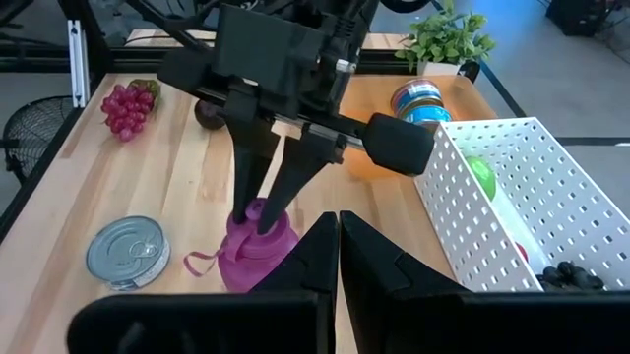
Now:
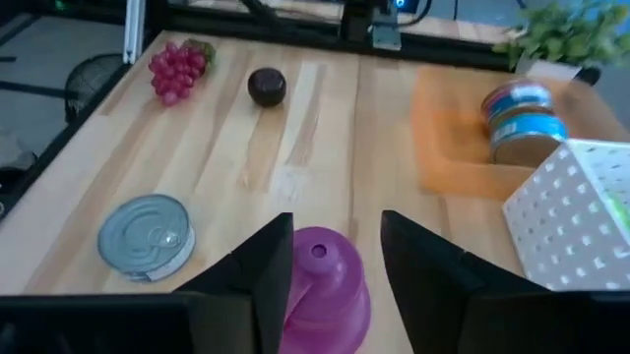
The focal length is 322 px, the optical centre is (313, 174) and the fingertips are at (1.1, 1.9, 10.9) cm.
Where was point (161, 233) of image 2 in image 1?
[141, 246]
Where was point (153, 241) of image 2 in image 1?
[134, 254]
